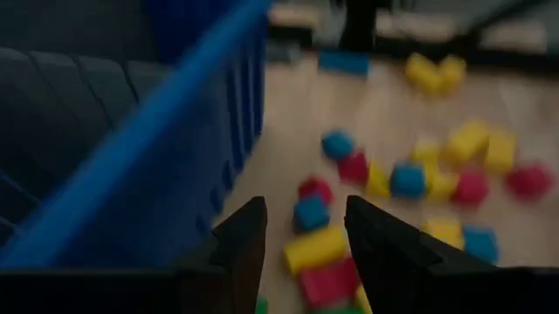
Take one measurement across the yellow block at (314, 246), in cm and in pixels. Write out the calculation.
Actual size ~ 3.2 cm
Opposite edges: (310, 234), (321, 266)
Size in pixels = sqrt((321 - 310)**2 + (266 - 234)**2) = 34 px
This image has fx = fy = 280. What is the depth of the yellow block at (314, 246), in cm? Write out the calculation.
Depth = focal length * actual size / size in pixels = 280 * 3.2 / 34 = 26.4 cm
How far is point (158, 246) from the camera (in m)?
0.188
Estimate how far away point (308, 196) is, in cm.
30.7
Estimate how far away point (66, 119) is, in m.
0.227
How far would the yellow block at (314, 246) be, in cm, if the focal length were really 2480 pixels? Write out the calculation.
Depth = focal length * actual size / size in pixels = 2480 * 3.2 / 34 = 233.4 cm
